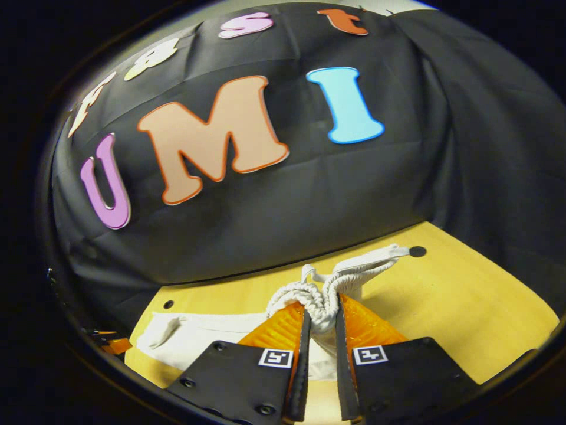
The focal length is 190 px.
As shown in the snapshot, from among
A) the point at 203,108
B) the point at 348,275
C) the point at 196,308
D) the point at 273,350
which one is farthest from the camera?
the point at 196,308

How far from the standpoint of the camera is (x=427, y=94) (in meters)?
0.32

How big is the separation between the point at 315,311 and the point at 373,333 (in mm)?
45

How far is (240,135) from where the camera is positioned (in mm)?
360

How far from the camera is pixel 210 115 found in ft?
1.09

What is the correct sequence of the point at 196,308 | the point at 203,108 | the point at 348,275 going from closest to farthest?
the point at 348,275, the point at 203,108, the point at 196,308

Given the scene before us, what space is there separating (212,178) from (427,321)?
0.53 metres

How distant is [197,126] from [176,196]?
19.1cm

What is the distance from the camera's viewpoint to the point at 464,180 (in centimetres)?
39.7

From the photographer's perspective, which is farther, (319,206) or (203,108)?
(319,206)

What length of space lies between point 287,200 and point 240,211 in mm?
115

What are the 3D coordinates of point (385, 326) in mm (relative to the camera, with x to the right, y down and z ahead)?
(54, 74, 77)

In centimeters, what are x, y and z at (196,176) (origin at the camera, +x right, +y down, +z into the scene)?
(-20.0, -9.2, 39.2)

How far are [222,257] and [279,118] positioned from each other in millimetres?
417

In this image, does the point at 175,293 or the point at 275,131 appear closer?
the point at 275,131

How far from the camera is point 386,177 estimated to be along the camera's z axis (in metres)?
0.41

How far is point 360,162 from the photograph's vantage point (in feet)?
1.31

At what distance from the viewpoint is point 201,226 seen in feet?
1.48

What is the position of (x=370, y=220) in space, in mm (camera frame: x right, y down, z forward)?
(230, 24, 459)

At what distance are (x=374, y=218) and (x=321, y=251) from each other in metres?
0.17

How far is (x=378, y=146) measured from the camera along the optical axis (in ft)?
1.26

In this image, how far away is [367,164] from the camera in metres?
0.40

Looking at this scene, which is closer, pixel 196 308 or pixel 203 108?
pixel 203 108
